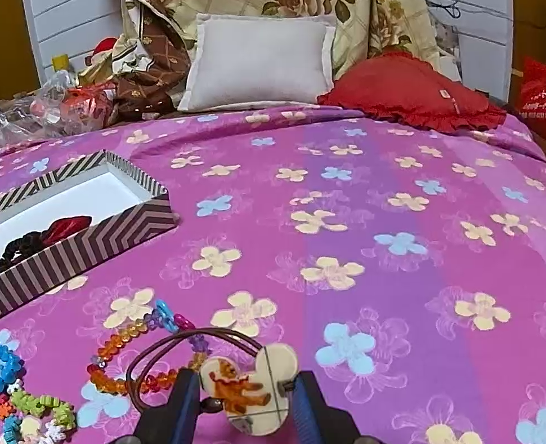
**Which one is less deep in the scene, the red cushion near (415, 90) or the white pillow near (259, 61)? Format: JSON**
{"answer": "red cushion"}

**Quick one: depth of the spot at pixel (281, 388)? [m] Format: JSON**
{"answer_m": 0.112}

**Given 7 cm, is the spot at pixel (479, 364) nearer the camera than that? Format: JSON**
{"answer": false}

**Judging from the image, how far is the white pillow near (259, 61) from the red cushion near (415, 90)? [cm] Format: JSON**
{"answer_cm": 43.5}

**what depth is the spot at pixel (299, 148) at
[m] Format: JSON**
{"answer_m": 0.481}

